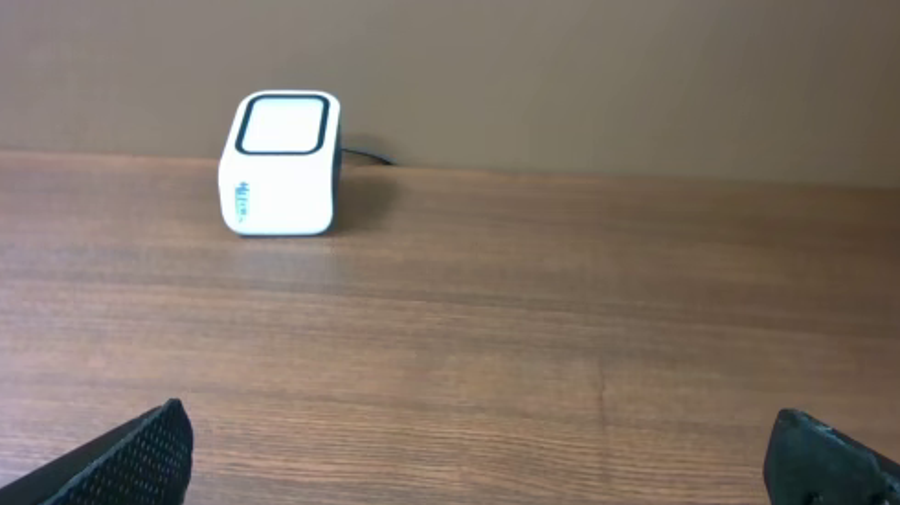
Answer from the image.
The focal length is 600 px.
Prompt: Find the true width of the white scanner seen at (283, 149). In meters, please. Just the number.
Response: 0.093

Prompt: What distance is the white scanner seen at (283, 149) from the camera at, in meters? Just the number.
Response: 0.489

